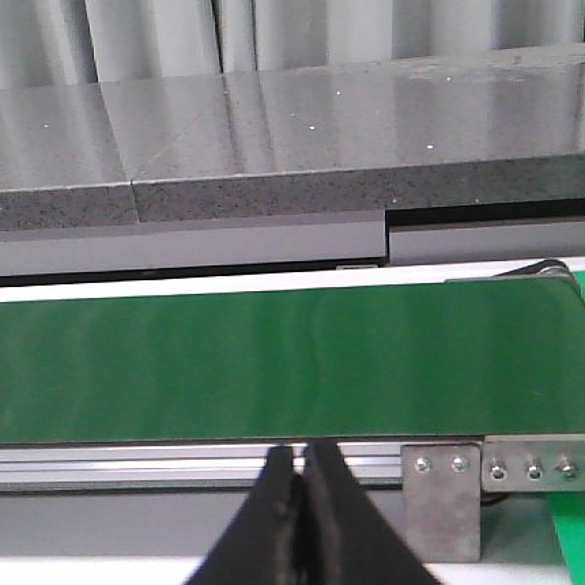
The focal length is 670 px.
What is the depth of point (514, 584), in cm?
30.6
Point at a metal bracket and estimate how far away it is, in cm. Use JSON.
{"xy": [441, 472], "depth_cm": 29.4}
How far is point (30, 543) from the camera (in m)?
0.355
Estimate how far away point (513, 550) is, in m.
0.322
